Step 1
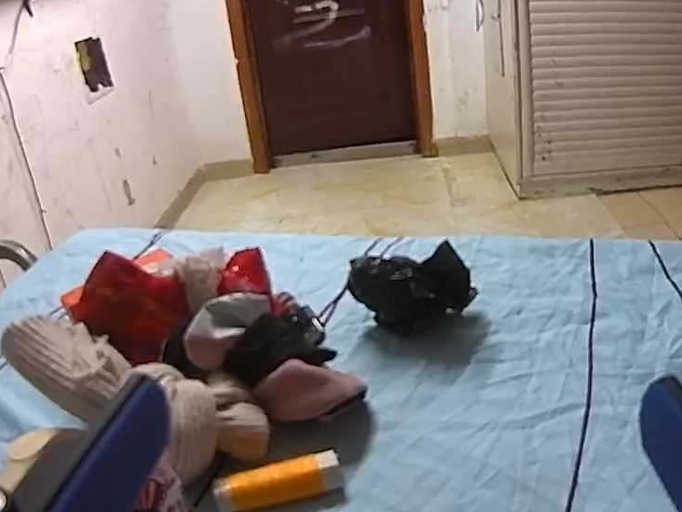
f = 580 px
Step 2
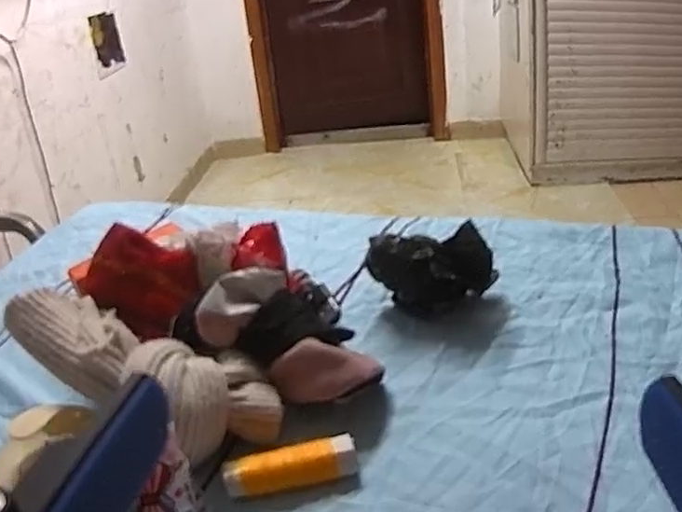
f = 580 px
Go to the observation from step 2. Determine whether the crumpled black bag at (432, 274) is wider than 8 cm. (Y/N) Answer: N
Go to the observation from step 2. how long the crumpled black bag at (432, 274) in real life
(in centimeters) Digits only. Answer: 7.0
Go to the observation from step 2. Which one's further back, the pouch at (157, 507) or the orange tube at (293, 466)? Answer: orange tube
